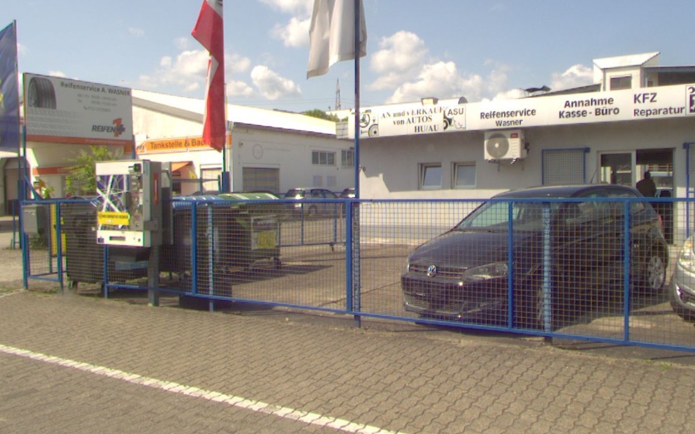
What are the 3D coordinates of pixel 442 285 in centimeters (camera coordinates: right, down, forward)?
(88, 61, 569)

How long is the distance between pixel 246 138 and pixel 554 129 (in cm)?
1947

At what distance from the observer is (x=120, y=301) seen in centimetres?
870

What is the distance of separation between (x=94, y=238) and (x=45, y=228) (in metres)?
1.16

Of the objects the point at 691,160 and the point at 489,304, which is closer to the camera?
the point at 489,304

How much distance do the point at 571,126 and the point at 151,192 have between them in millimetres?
10029

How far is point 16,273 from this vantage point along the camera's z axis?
11.9 m

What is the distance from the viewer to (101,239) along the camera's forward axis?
26.6 feet

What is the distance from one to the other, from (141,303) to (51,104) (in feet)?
11.9

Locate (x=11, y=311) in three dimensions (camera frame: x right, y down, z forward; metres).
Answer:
(-4.14, 1.11, 7.93)

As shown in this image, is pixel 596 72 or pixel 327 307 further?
pixel 596 72

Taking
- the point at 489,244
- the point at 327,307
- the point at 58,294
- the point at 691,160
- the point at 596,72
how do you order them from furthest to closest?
the point at 596,72
the point at 691,160
the point at 58,294
the point at 327,307
the point at 489,244

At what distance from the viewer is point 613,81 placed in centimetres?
7452

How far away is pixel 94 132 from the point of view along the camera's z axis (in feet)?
34.9

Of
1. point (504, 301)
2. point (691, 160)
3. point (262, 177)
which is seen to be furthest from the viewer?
point (262, 177)

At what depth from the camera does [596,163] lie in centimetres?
1379

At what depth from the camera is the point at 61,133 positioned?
10154 millimetres

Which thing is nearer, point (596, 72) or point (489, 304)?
point (489, 304)

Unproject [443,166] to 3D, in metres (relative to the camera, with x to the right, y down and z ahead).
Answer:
(2.51, -1.27, 15.94)

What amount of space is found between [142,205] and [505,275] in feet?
14.6

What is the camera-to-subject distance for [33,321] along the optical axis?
23.5 feet

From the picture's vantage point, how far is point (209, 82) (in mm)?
13121

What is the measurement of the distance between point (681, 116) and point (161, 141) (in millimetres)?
26765
